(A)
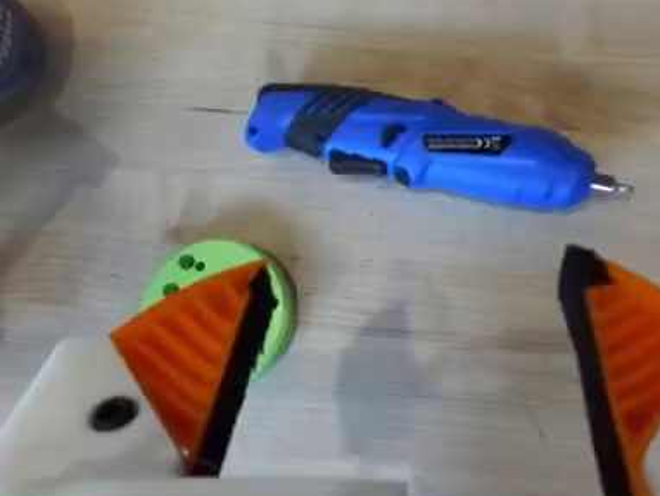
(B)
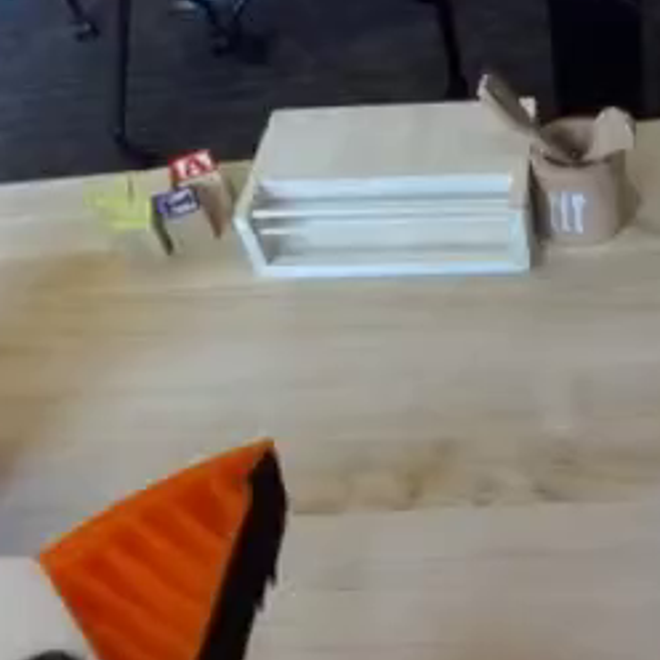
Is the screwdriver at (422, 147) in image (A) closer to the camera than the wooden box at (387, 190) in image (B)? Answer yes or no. yes
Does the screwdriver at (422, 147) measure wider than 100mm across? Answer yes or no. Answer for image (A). no
